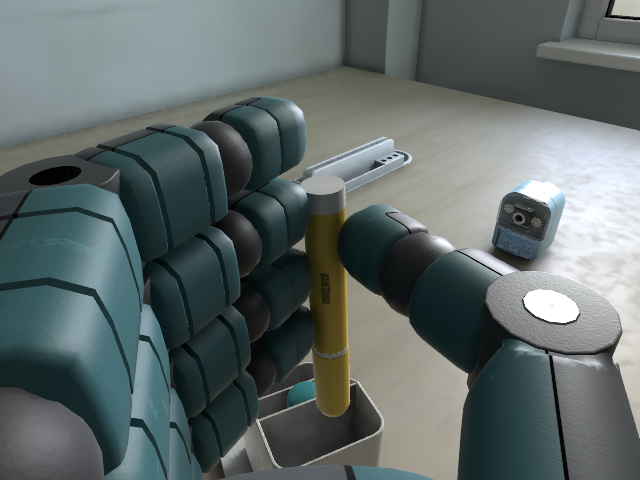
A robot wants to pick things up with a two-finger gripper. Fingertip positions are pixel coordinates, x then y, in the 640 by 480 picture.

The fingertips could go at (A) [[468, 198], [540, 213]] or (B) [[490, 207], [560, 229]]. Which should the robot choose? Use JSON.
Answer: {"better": "B", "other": "finger_hits_object"}

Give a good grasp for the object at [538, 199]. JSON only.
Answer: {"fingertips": [[493, 205], [569, 220]]}

